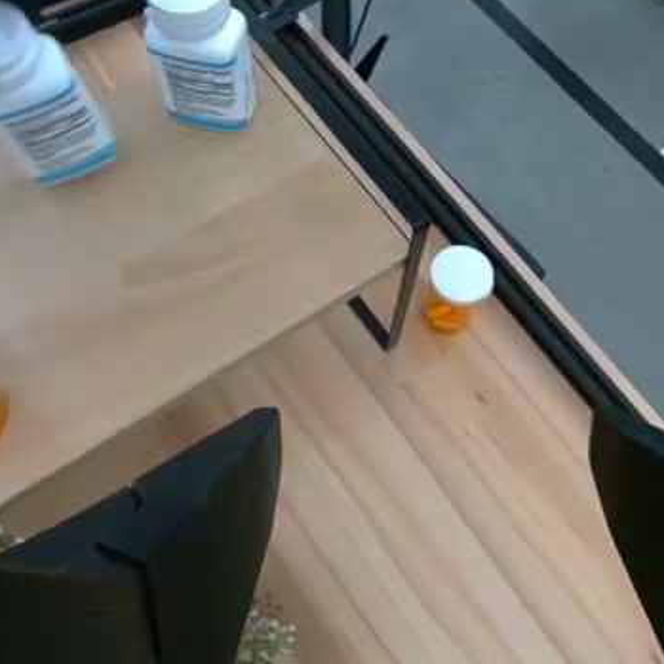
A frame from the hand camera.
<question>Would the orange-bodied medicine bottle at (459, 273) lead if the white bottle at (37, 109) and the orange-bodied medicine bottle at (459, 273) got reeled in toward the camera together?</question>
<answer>No.</answer>
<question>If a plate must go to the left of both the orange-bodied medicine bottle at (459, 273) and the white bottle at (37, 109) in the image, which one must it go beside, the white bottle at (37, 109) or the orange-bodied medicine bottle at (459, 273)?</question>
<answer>The white bottle.</answer>
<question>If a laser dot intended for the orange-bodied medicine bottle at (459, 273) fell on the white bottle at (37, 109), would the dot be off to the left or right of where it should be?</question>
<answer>Left.</answer>
